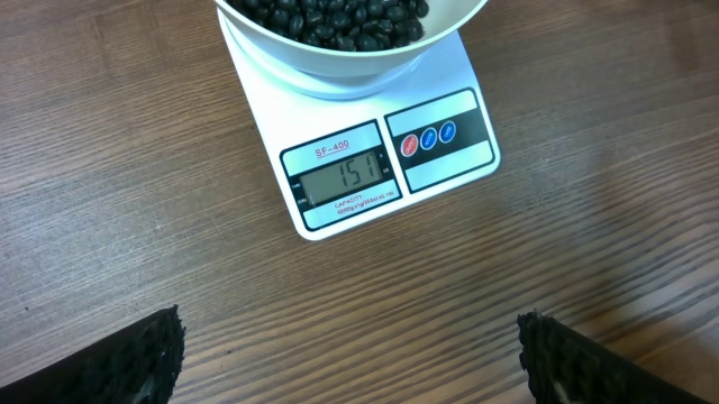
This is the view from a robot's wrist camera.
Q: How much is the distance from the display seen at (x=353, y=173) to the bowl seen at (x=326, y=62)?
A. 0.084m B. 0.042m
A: A.
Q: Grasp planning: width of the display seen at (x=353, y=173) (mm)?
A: 20mm.
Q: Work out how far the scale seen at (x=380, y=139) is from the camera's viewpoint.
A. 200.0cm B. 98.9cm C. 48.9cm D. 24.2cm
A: D.
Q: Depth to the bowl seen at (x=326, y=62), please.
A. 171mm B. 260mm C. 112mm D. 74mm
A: A.
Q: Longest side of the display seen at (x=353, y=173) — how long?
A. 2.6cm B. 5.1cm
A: B.
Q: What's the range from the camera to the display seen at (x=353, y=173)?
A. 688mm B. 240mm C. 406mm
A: B.
